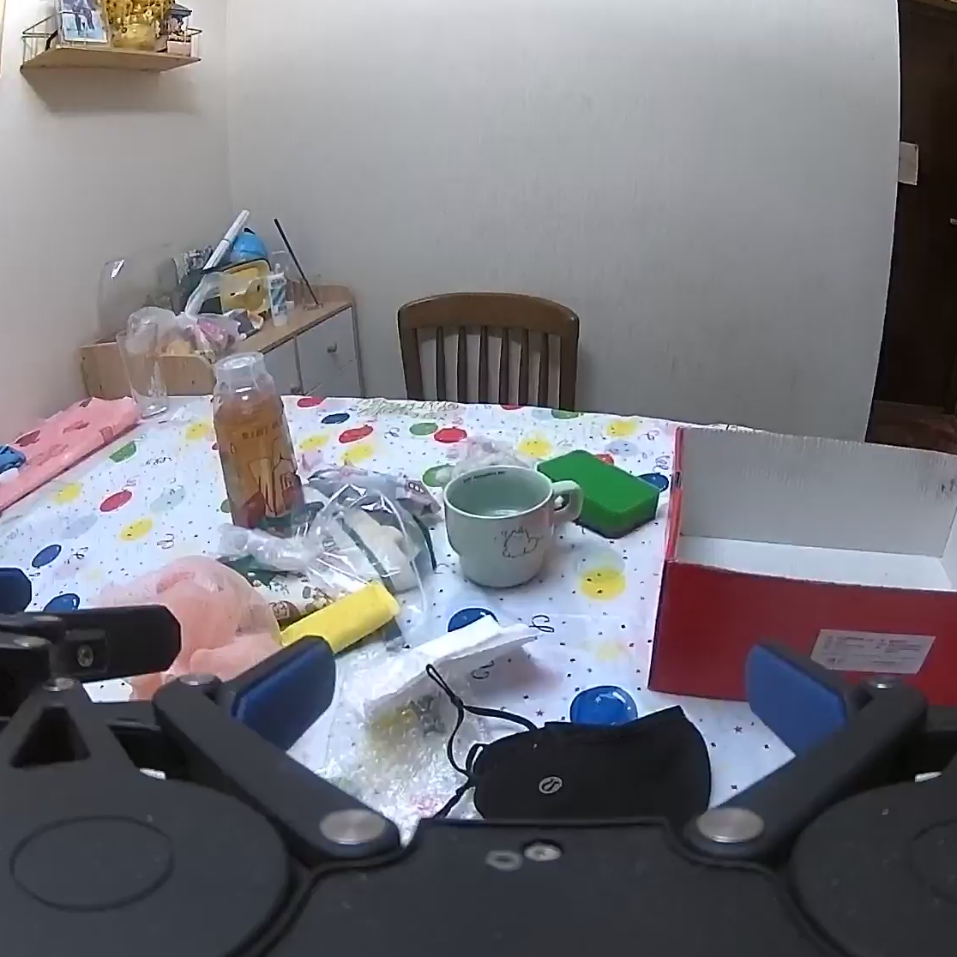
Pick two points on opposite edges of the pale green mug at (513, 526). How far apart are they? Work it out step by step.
Actual size ≈ 10.1 cm
Opposite edges: (513, 466), (513, 586)
Apparent size = 586 - 466 = 120 px
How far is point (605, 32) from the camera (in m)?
1.08
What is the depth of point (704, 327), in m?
1.37
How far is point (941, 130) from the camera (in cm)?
216.4
